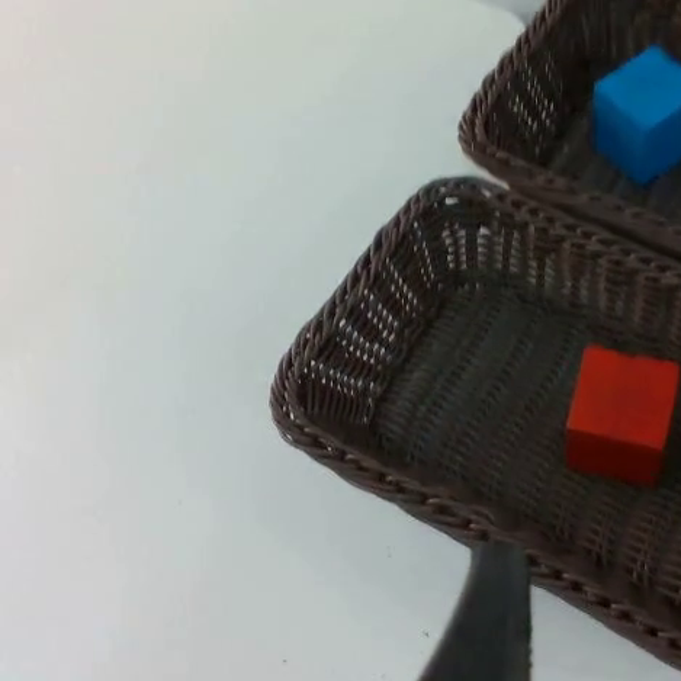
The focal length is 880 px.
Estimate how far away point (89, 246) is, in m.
0.598
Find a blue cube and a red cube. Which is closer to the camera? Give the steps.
Blue cube: at (649, 103), depth: about 52.5 cm
Red cube: at (625, 394), depth: about 44.3 cm
Comparison: 44.3 < 52.5
Closer: red cube
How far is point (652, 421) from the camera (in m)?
0.435
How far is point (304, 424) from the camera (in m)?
0.447
